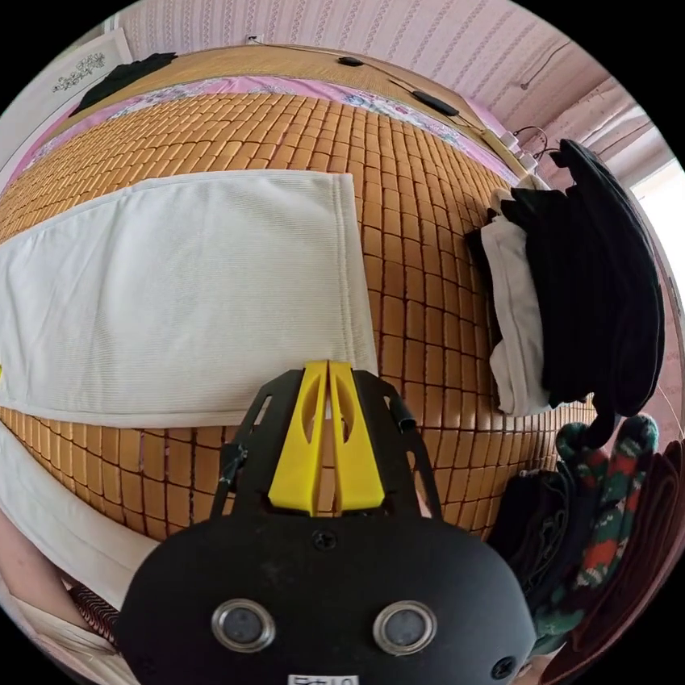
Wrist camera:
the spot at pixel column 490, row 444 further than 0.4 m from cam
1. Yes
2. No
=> 2
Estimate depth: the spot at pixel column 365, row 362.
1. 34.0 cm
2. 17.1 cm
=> 2
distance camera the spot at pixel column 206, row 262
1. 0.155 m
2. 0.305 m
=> 1
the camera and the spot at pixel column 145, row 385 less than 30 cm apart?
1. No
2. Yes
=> 2
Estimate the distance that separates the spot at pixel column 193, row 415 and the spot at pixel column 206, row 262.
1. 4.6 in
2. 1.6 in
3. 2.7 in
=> 1
